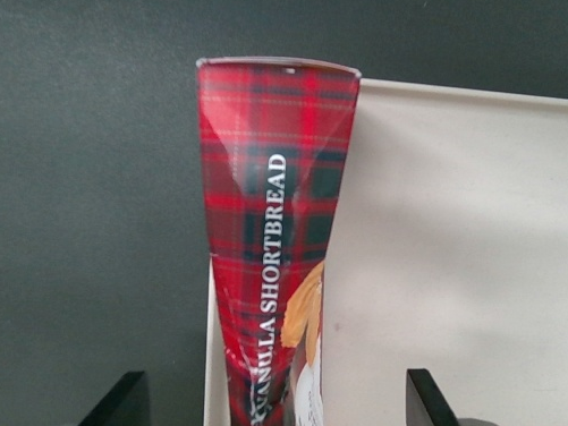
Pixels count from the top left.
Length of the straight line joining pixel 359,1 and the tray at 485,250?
about 14.3 centimeters
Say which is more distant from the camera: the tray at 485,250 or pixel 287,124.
the tray at 485,250
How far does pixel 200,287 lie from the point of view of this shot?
about 23.6 centimeters
